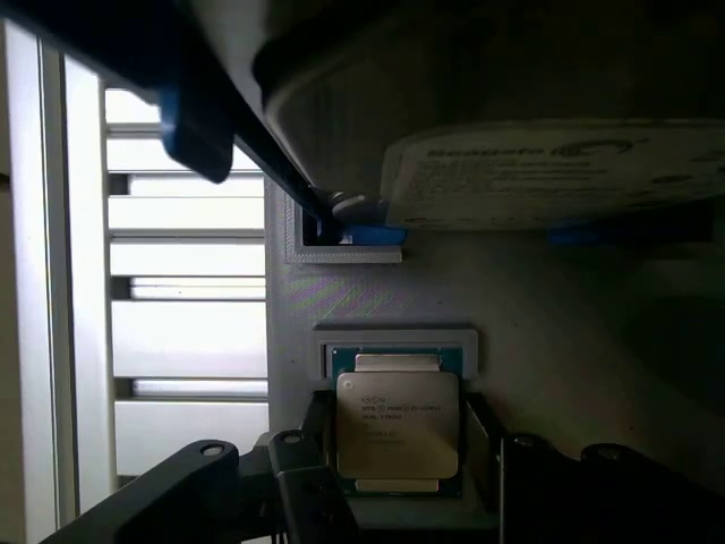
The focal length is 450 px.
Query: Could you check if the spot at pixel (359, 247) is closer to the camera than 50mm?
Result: No
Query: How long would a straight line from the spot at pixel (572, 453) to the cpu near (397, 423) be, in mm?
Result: Around 70mm, point to point.
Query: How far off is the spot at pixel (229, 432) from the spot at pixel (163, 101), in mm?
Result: The distance is about 161mm.
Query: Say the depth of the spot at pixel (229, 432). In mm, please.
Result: 172mm from the camera.
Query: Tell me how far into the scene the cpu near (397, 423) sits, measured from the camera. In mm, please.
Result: The depth is 148mm.
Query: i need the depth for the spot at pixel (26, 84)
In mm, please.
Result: Around 163mm.
